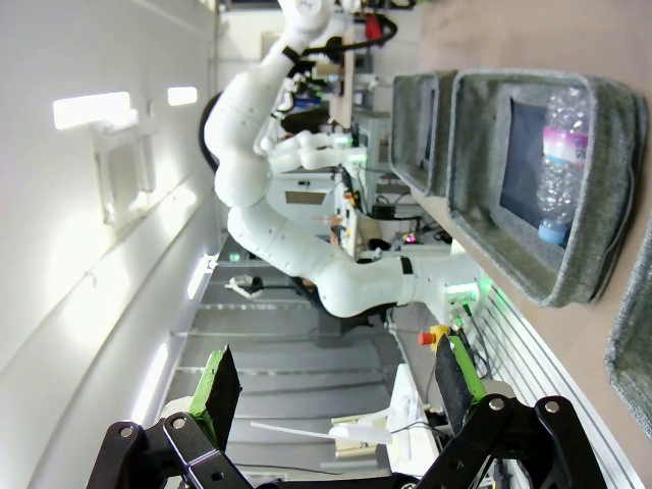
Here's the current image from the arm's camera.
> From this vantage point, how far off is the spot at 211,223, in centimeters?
518.4 centimeters
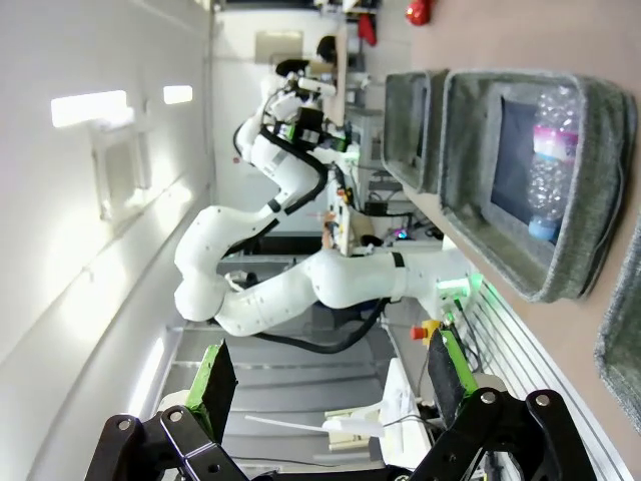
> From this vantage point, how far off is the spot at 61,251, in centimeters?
185.4 centimeters
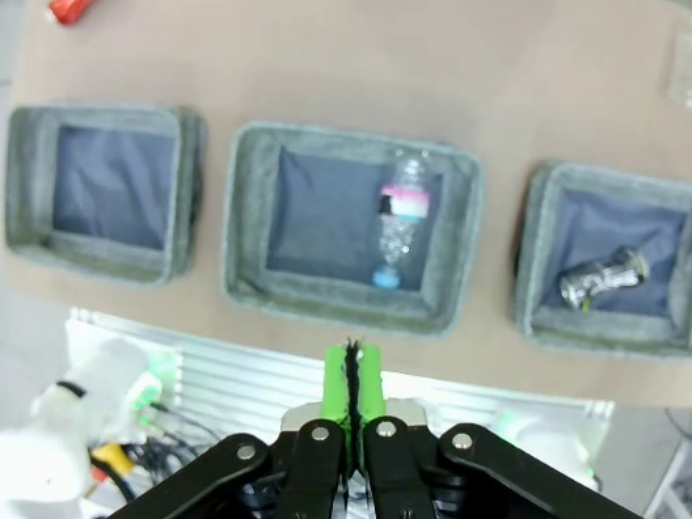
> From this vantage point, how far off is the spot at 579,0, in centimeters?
51.6 centimeters
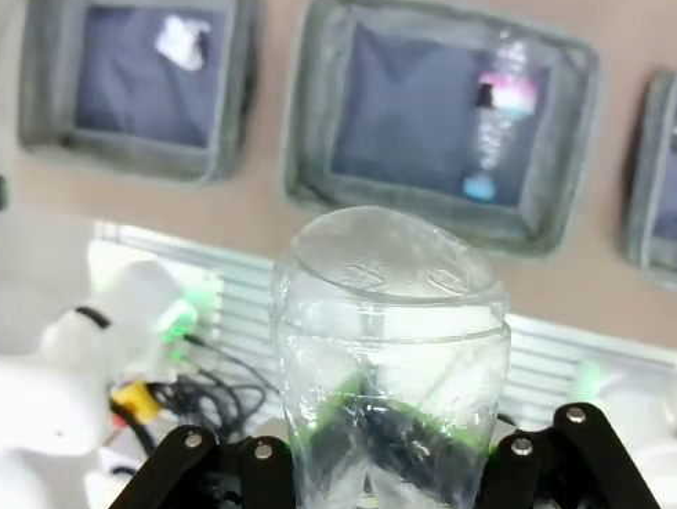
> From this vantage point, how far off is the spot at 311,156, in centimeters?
53.6 centimeters
